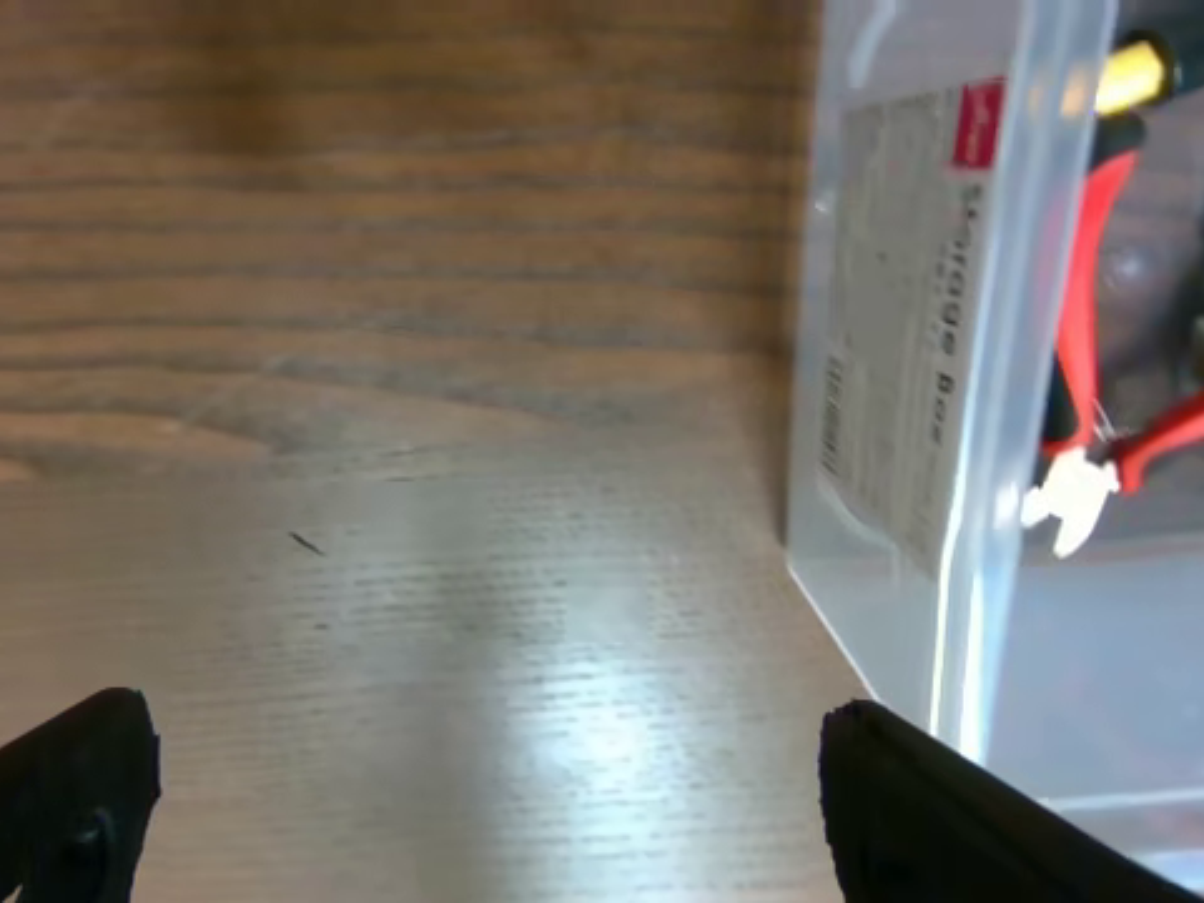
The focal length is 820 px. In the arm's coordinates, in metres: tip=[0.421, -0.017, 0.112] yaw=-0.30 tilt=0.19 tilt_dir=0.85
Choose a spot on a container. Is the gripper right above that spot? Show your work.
Container: pixel (1092, 665)
Where the gripper would land: (452, 451)
Error right in the picture ~ 0.194 m
Error up in the picture ~ -0.070 m
Picture right, in the arm's axes = (cos(yaw), sin(yaw)) = (cos(-0.30), sin(-0.30)) = (0.955, -0.296)
Picture up, in the arm's axes = (-sin(yaw), cos(yaw)) = (0.296, 0.955)
Move = error right * picture right + error up * picture up = 0.194 * (0.955, -0.296) + (-0.070) * (0.296, 0.955) = (0.165, -0.124) m
Target = tip + move = (0.421, -0.017) + (0.165, -0.124) = (0.586, -0.141) m
Distance to move = sqrt(0.165**2 + (-0.124)**2) = 0.206 m
Lined up (within 0.02 m)? 0.206 >= 0.02, so no
